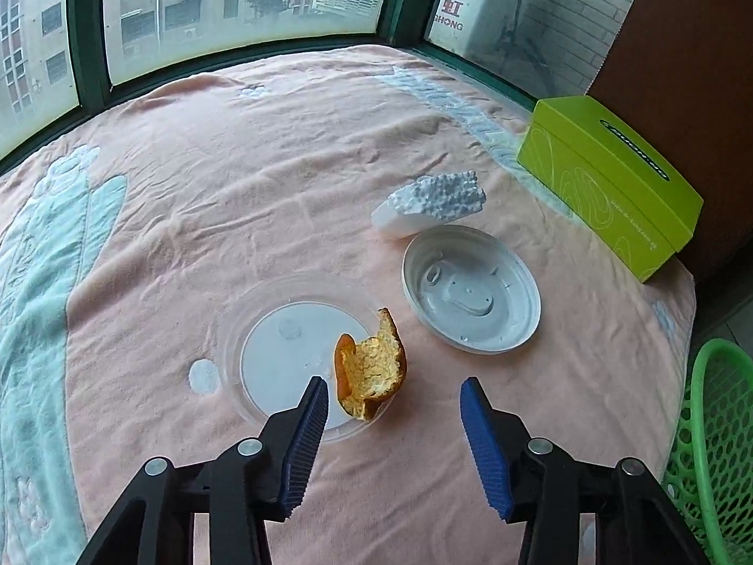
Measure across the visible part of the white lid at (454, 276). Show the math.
True size ≈ 9.6 cm
Opposite edges: (411, 240), (528, 338)
Apparent size = sqrt((528 - 411)^2 + (338 - 240)^2) = 153 px
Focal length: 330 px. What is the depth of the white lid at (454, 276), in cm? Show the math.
Distance from the camera = focal length * true size / apparent size = 330 * 9.6 / 153 = 20.7 cm
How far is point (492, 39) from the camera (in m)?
0.699
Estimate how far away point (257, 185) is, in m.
0.232
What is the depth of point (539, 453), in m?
0.073
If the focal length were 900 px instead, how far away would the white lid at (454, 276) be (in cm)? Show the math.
Distance from the camera = focal length * true size / apparent size = 900 * 9.6 / 153 = 56.5 cm
